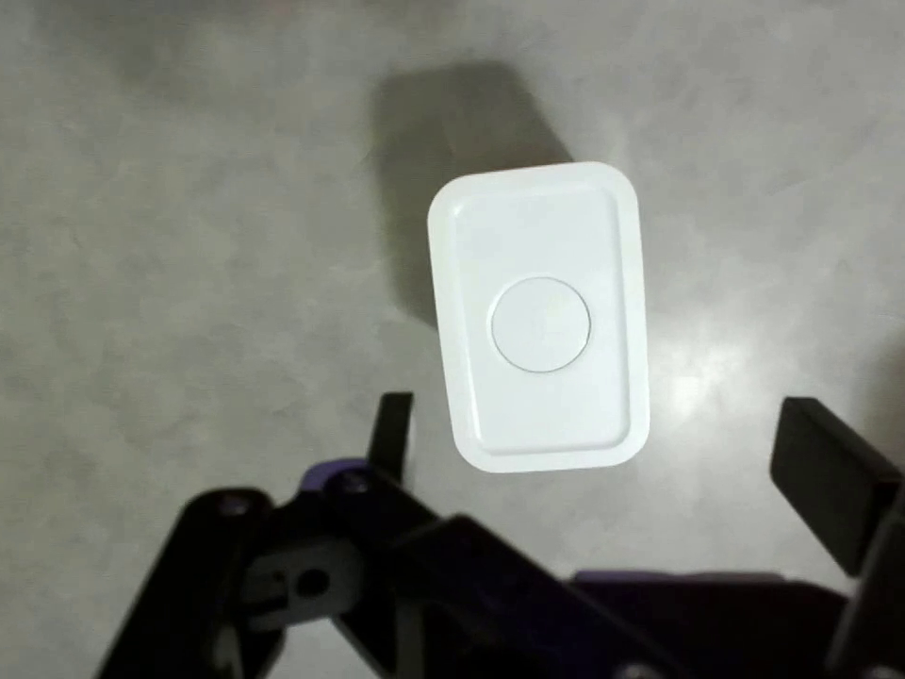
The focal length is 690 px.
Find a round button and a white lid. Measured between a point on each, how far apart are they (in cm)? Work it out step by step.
Round button: at (540, 314), depth ≈ 35.3 cm
White lid: at (535, 253), depth ≈ 34.6 cm
Difference across the image ≈ 3.1 cm
Depth difference = 35.3 − 34.6 = 0.7 cm
Total distance = √(difference across the image² + depth difference²) = √(3.1² + 0.7²) = 3.2 cm
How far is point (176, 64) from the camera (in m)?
0.501
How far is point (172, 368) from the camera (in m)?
0.566
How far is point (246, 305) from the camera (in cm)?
54.6
